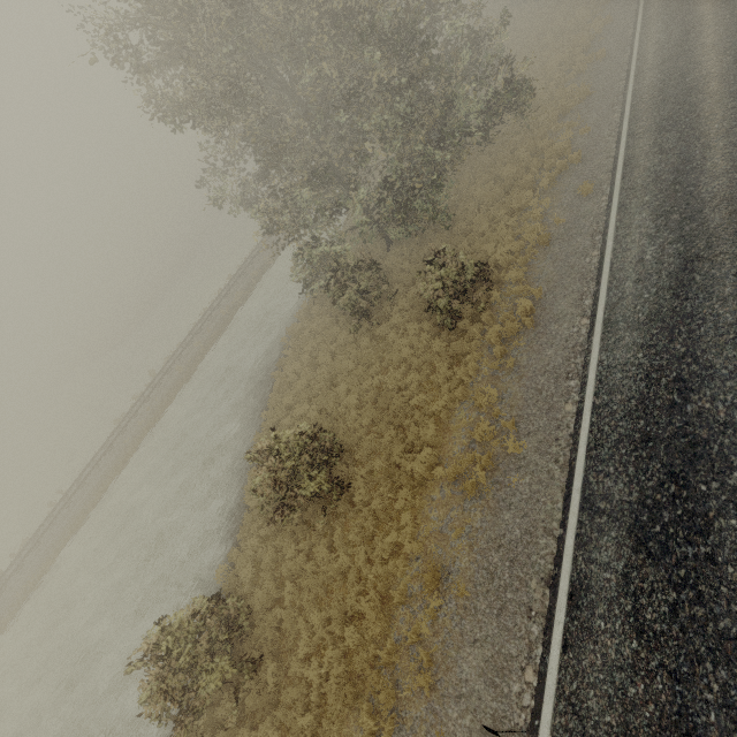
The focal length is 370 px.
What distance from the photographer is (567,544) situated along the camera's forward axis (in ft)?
25.6

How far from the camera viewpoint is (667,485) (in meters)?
7.34

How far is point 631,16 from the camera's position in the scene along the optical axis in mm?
20859

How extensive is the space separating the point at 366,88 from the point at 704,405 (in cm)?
1616

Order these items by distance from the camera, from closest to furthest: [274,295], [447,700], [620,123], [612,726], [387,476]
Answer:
[612,726], [447,700], [387,476], [620,123], [274,295]

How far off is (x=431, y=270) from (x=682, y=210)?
7.51 metres

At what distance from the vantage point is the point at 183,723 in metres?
9.27

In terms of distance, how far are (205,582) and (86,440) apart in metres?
30.2

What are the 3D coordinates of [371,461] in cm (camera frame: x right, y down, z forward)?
(10, 322, 1279)

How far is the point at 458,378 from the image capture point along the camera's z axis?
1232 cm

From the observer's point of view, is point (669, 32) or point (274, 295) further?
point (274, 295)

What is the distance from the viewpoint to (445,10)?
1602cm

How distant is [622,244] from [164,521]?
2308cm

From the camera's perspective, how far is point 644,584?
670 centimetres

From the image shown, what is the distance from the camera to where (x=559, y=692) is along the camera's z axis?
6.57 m

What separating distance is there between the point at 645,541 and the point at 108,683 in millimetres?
19166

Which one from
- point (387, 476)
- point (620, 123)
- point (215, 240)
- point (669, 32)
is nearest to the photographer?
point (387, 476)

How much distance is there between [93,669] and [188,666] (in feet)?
33.2

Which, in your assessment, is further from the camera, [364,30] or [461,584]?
[364,30]

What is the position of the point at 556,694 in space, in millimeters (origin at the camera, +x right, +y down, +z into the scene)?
(3355, 5817, 6566)

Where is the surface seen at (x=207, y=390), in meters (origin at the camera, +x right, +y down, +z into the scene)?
(-11.12, 1.55, 25.52)

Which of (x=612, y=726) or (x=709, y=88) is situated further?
(x=709, y=88)
